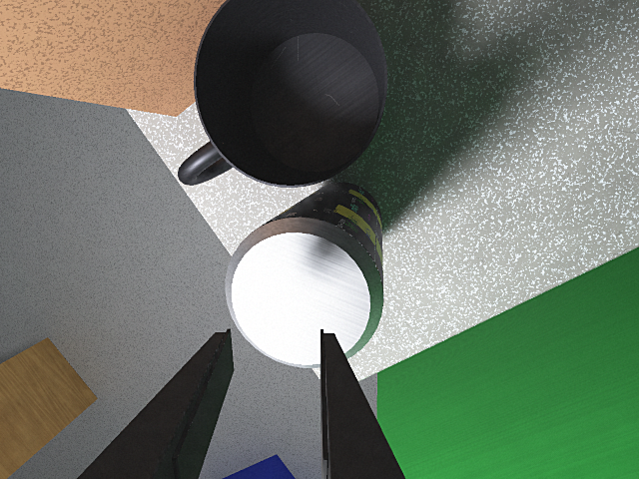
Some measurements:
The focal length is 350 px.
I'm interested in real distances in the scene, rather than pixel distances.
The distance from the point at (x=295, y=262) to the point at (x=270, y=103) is 15 centimeters.
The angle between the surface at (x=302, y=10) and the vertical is 3 degrees.
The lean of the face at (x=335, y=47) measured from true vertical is 90 degrees.
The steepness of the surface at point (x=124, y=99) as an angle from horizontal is 90 degrees.
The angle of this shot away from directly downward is 17 degrees.
